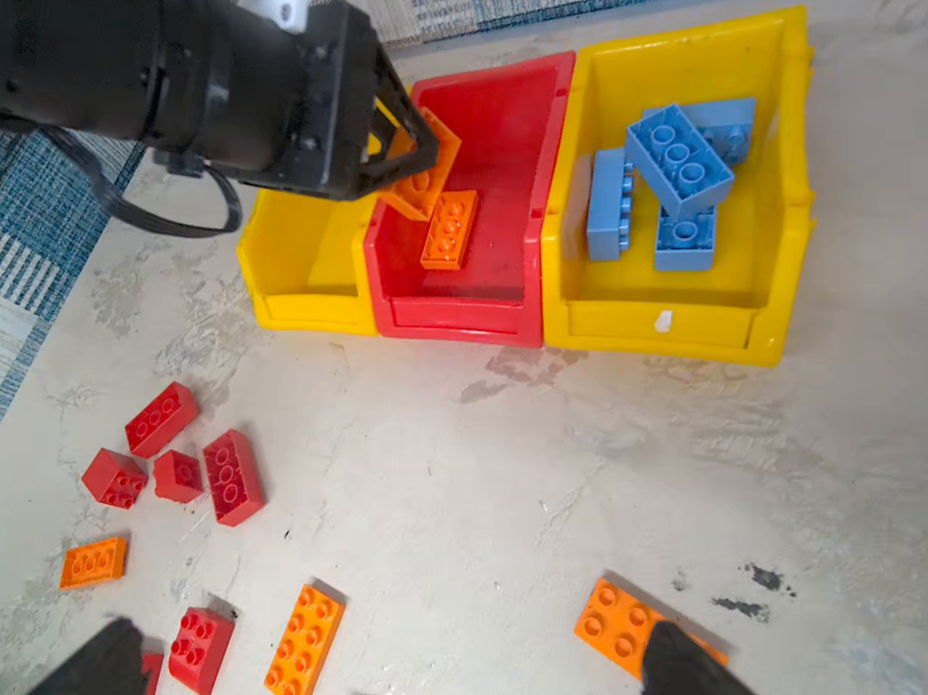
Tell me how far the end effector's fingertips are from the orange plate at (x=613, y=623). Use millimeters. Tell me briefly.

The gap is 221mm.

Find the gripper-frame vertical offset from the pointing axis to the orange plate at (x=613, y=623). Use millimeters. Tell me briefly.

It's 143mm down in the gripper's frame.

